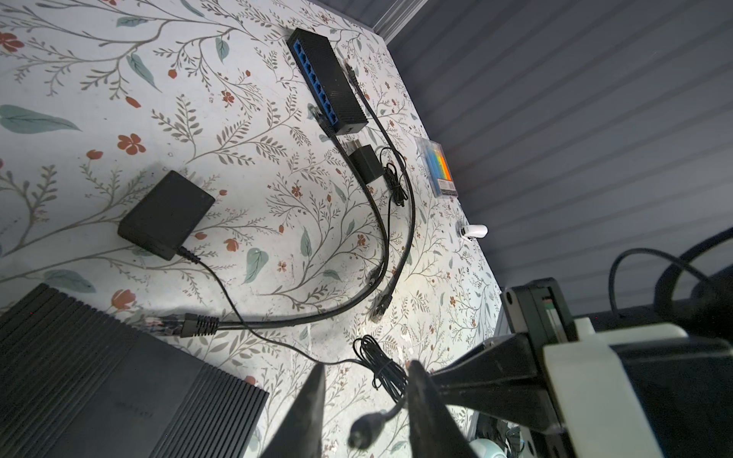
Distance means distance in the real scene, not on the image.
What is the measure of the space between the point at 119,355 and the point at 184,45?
266 millimetres

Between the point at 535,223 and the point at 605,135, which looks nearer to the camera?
the point at 605,135

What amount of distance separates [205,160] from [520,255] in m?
0.709

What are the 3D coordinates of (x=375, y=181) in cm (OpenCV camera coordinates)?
(1.4, -7.3, 42.3)

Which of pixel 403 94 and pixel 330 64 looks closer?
pixel 330 64

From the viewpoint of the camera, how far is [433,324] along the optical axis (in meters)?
0.410

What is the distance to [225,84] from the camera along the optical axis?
27.4 centimetres

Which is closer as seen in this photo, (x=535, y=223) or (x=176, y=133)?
(x=176, y=133)

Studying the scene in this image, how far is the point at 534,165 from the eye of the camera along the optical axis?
1.952ft

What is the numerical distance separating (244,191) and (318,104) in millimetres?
190

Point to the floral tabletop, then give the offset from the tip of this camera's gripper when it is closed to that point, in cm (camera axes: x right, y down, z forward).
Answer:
[118,99], offset (-19.2, -14.5, 10.6)

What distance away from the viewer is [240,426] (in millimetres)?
167

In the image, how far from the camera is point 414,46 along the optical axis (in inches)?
26.24

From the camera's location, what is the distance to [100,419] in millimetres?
128

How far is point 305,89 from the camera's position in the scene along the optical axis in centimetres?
37.0

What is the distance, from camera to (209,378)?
165 millimetres

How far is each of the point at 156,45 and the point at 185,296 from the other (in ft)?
0.709

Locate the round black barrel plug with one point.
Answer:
(365,430)

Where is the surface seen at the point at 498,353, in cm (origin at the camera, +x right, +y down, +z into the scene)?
(7.8, 7.0, 15.4)
